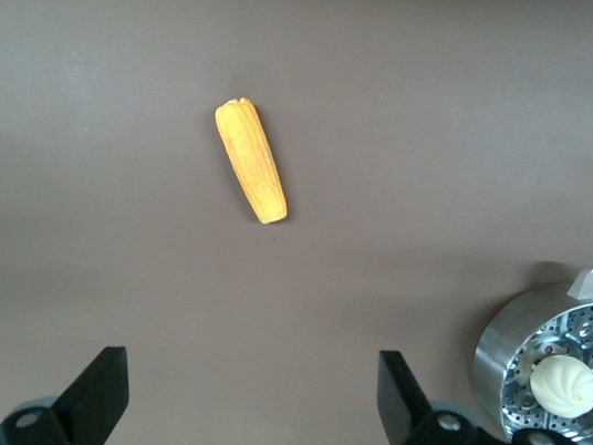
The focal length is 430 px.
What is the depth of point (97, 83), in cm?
53.7
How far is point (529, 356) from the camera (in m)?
0.584
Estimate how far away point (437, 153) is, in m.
0.553
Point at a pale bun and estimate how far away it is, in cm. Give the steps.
Pixel: (563, 382)
Endpoints: (563, 355), (563, 417)
Size in the image = 417 - 355 = 62 px
Physical size ≈ 7.9 cm
Distance from the camera = focal length * physical size / size in the image = 430 * 7.9 / 62 = 54.8 cm
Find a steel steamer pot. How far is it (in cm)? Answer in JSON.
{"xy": [515, 347], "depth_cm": 51.0}
